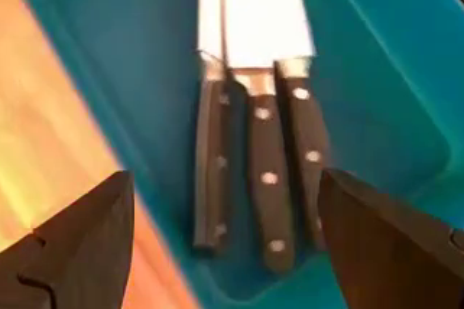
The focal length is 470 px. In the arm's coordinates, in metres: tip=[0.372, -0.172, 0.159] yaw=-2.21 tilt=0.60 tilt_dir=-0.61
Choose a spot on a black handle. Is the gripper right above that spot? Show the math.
Black handle: pixel (311, 150)
Spot straight below the gripper: (216, 205)
Offset right in the picture ~ 0.053 m
Offset up in the picture ~ 0.029 m
Picture right, in the arm's axes = (cos(yaw), sin(yaw)) = (cos(-2.21), sin(-2.21)) = (-0.597, -0.803)
Picture up, in the arm's axes = (-sin(yaw), cos(yaw)) = (0.803, -0.597)
Move = offset right * picture right + offset up * picture up = 0.053 * (-0.597, -0.803) + 0.029 * (0.803, -0.597) = (-0.008, -0.060) m
New position = tip + move = (0.372, -0.172) + (-0.008, -0.060) = (0.364, -0.232) m
Length of the move = sqrt((-0.008)**2 + (-0.060)**2) = 0.061 m
Lined up (within 0.02 m)? 0.061 >= 0.02, so no
